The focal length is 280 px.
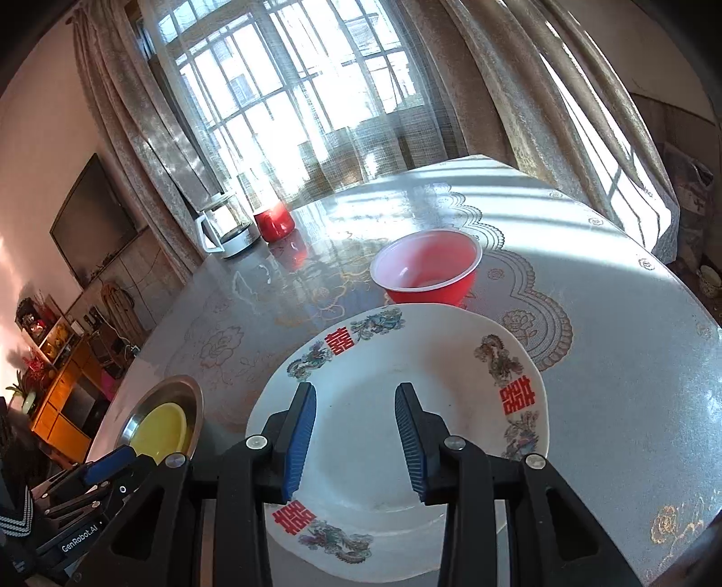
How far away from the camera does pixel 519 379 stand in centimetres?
14.2

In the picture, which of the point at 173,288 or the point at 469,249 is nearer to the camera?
the point at 469,249

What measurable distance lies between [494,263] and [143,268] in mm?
1827

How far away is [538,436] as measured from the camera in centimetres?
10.9

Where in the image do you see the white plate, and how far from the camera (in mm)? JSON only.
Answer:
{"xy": [451, 384], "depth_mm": 185}

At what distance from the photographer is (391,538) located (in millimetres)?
107

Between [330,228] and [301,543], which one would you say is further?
[330,228]

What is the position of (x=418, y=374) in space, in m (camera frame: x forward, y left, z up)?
(0.205, -0.049, -0.045)

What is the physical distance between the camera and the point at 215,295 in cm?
55.6

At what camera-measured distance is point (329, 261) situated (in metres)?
0.463

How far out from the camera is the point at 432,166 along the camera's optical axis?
2.370 feet

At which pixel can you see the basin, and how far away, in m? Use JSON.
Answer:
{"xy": [180, 397], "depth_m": 0.263}

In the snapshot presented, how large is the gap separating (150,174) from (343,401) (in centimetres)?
125.4

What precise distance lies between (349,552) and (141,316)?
208.0 cm

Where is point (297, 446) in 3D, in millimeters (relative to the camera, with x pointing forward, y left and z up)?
(83, 19, -43)

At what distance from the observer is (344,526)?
123 millimetres

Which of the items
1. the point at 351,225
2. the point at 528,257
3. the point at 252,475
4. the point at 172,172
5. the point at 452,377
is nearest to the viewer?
the point at 252,475

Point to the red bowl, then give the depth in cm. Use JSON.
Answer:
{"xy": [428, 266], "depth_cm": 31.5}

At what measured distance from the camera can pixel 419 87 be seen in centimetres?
77.5

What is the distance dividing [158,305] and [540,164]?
2.114 m
